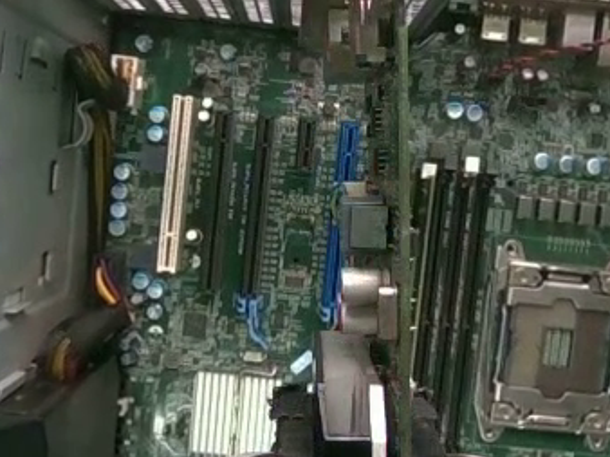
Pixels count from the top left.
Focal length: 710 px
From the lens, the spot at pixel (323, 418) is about 122 millimetres away.
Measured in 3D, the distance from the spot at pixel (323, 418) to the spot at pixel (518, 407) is 265 millimetres.
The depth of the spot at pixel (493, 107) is 351 millimetres.
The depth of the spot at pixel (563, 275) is 354 millimetres.
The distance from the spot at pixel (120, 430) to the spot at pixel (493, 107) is 248 millimetres.
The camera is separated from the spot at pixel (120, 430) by 361 millimetres.
